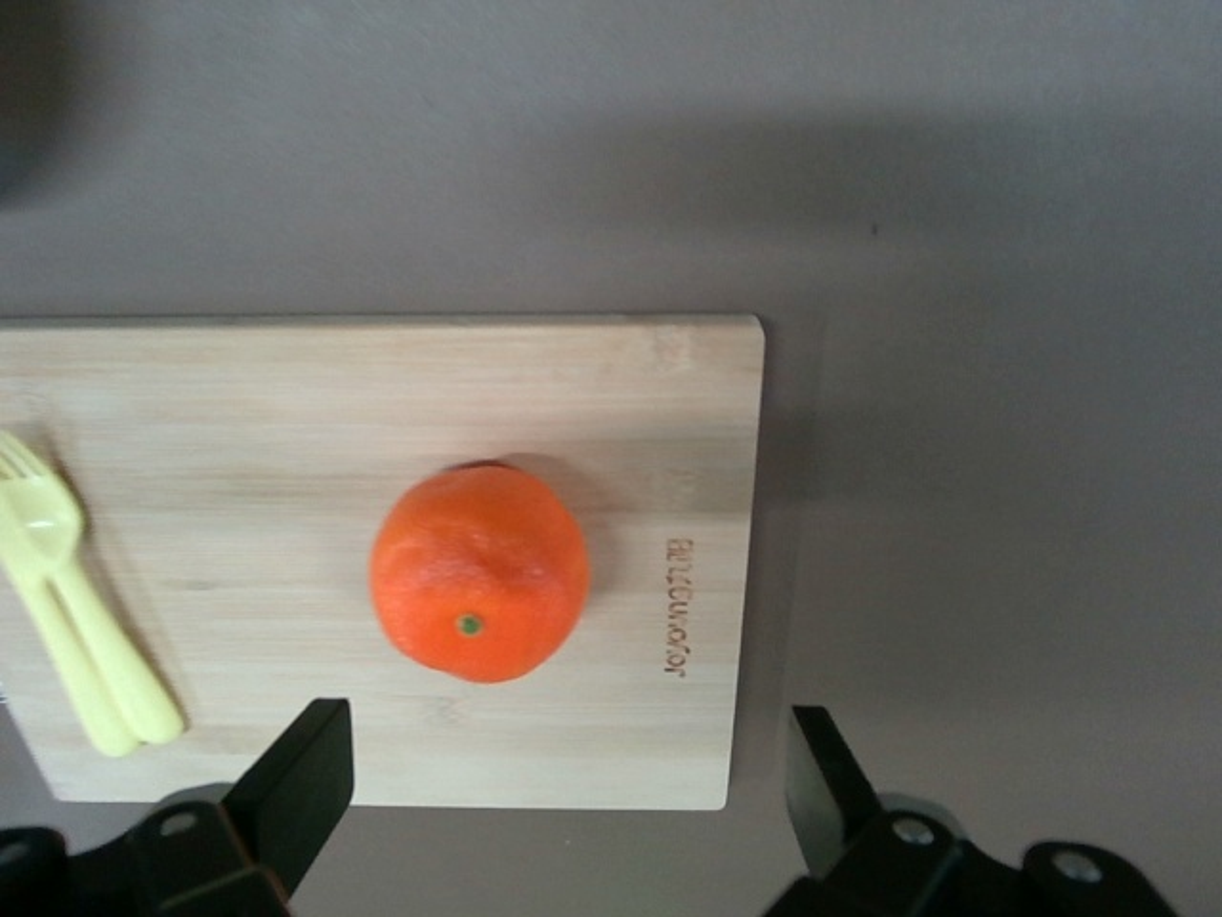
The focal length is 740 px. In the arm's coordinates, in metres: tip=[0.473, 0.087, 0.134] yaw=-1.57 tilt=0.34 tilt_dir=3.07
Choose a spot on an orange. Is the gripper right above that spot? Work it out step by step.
Orange: pixel (478, 562)
Where the gripper would land: (596, 493)
Error right in the picture ≈ -0.034 m
Error up in the picture ≈ 0.004 m
Picture right, in the arm's axes = (cos(yaw), sin(yaw)) = (cos(-1.57), sin(-1.57)) = (0.001, -1.000)
Picture up, in the arm's axes = (-sin(yaw), cos(yaw)) = (1.000, 0.001)
Move = error right × picture right + error up × picture up = -0.034 × (0.001, -1.000) + 0.004 × (1.000, 0.001) = (0.004, 0.034) m
New position = tip + move = (0.473, 0.087) + (0.004, 0.034) = (0.477, 0.121) m
Distance to move = √(0.004² + 0.034²) = 0.034 m
Lined up (within 0.02 m)? 0.034 ≥ 0.02, so no
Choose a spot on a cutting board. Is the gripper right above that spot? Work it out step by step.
Cutting board: pixel (239, 457)
Where the gripper would land: (596, 493)
Error right in the picture ≈ -0.133 m
Error up in the picture ≈ 0.017 m
Picture right, in the arm's axes = (cos(yaw), sin(yaw)) = (cos(-1.57), sin(-1.57)) = (0.001, -1.000)
Picture up, in the arm's axes = (-sin(yaw), cos(yaw)) = (1.000, 0.001)
Move = error right × picture right + error up × picture up = -0.133 × (0.001, -1.000) + 0.017 × (1.000, 0.001) = (0.017, 0.133) m
New position = tip + move = (0.473, 0.087) + (0.017, 0.133) = (0.490, 0.220) m
Distance to move = √(0.017² + 0.133²) = 0.134 m
Lined up (within 0.02 m)? 0.134 ≥ 0.02, so no
